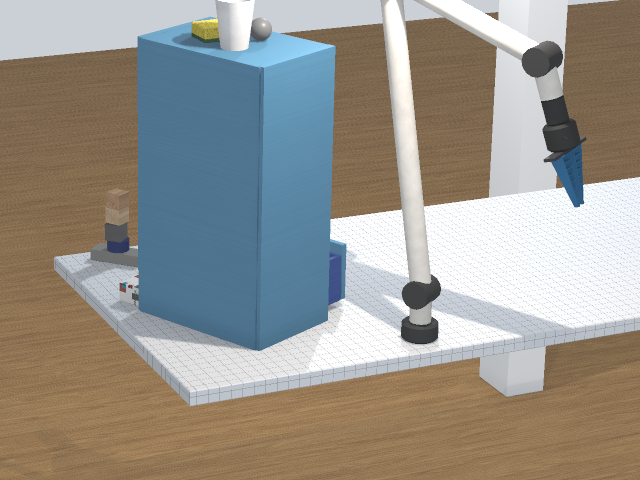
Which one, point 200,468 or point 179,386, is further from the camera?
point 200,468

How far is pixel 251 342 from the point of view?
164.43 inches

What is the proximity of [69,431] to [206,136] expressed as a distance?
177.2 centimetres

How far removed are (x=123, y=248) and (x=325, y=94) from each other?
25.87 inches

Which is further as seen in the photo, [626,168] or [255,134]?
[626,168]

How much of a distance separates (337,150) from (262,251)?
384.7 centimetres

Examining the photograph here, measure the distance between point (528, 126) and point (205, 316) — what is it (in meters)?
1.705

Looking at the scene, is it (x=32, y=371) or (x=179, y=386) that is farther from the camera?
(x=32, y=371)

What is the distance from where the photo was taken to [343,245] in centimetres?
434.6

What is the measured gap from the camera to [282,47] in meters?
4.119

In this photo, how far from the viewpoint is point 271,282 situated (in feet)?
13.626

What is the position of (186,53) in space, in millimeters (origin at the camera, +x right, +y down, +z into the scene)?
(-243, -340, 4093)

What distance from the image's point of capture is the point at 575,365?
6.177 m

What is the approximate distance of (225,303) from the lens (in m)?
4.194

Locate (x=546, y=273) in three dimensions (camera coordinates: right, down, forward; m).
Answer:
(0.463, 0.068, 4.594)

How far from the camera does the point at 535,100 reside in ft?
18.672

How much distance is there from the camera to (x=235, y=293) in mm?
4170
